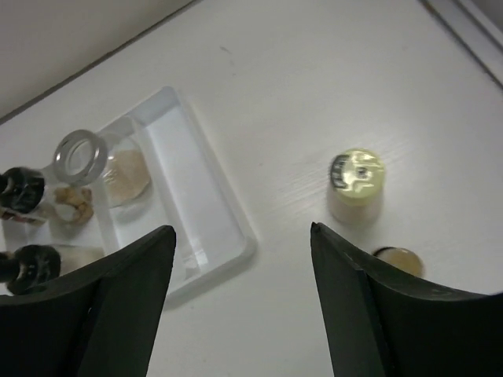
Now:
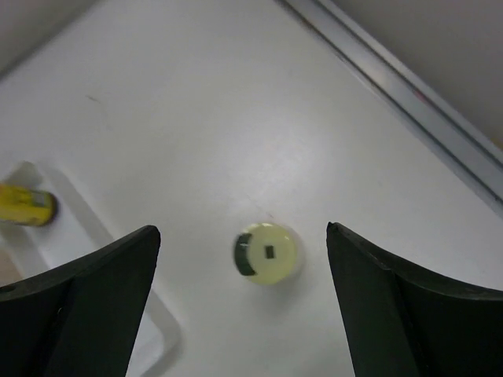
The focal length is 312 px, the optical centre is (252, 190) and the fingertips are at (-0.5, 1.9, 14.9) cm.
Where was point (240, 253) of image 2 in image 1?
[336, 169]
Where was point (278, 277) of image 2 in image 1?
[365, 194]
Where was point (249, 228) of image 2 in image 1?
[348, 151]
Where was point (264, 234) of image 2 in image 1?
[360, 158]
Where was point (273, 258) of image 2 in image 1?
[364, 178]
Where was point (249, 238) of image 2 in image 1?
[347, 158]
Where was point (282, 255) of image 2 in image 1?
[373, 177]
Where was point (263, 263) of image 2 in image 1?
[354, 180]
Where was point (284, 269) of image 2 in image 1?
[371, 188]
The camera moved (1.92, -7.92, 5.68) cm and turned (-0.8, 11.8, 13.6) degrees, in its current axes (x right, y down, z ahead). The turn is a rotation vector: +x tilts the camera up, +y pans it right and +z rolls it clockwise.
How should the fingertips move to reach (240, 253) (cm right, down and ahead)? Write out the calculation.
Match in image 1: (336, 169)
Lens distortion: small
Without the rotation = (336, 169) rotated by (0.8, -11.8, -13.6) degrees = (263, 154)
Shift in y = 154 - 253 = -99 px
Pixels from centre = 154 - 190 = -36 px
Depth = (focal length · move down - pixels from centre · move ahead) / shift = (312 · (-7.92) - (-36) · 5.68) / (-99) = (-2471.04 - (-204.48)) / (-99) = -2266.56 / (-99) = 22.9 cm
Right of the camera = (x - centre x) · depth / focal length = (240 - 252) · 22.9 / 312 = -0.9 cm
Down from the camera = (y - centre y) · depth / focal length = (253 - 190) · 22.9 / 312 = 4.6 cm
Offset = (right, down, depth) - fingertips = (-0.9, 4.6, 22.9) - (-0.5, 1.9, 14.9) = (-0.4, 2.7, 8.0) cm
Is that point where the fingertips would close? no
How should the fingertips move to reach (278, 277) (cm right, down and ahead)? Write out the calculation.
Match in image 1: (365, 194)
Lens distortion: small
Without the rotation = (365, 194) rotated by (0.8, -11.8, -13.6) degrees = (294, 172)
Shift in y = 172 - 277 = -105 px
Pixels from centre = 172 - 190 = -18 px
Depth = (focal length · move down - pixels from centre · move ahead) / shift = (312 · (-7.92) - (-18) · 5.68) / (-105) = (-2471.04 - (-102.24)) / (-105) = -2368.8 / (-105) = 22.6 cm
Right of the camera = (x - centre x) · depth / focal length = (278 - 252) · 22.6 / 312 = 1.9 cm
Down from the camera = (y - centre y) · depth / focal length = (277 - 190) · 22.6 / 312 = 6.3 cm
Offset = (right, down, depth) - fingertips = (1.9, 6.3, 22.6) - (-0.5, 1.9, 14.9) = (2.4, 4.4, 7.7) cm
Is that point where the fingertips would close? no
